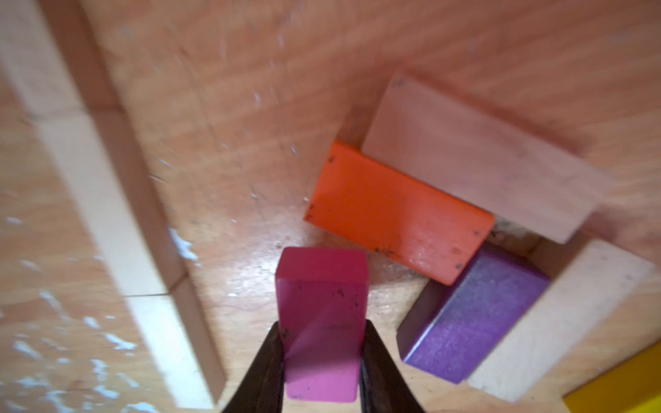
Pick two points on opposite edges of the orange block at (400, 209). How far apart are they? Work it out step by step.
Real size ≈ 2.8 cm
Edge pixels: (380, 252), (415, 180)
Size in the image = √((415 - 380)² + (252 - 180)²) = 80 px
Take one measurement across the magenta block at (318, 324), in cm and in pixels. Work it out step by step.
Real size ≈ 2.8 cm
Edge pixels: (279, 323), (365, 326)
Size in the image = √((365 - 279)² + (326 - 323)²) = 86 px
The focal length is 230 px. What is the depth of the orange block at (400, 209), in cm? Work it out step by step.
Distance = focal length · real size / size in the image = 230 · 2.8 / 80 = 8.1 cm
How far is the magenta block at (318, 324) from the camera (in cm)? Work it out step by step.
Distance = focal length · real size / size in the image = 230 · 2.8 / 86 = 7.5 cm
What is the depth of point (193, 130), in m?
0.10
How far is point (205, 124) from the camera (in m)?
0.09
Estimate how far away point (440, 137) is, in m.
0.07
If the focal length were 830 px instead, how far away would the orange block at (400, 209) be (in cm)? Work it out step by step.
Distance = focal length · real size / size in the image = 830 · 2.8 / 80 = 29.1 cm
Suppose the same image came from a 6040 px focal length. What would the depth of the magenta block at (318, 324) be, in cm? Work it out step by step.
Distance = focal length · real size / size in the image = 6040 · 2.8 / 86 = 196.7 cm
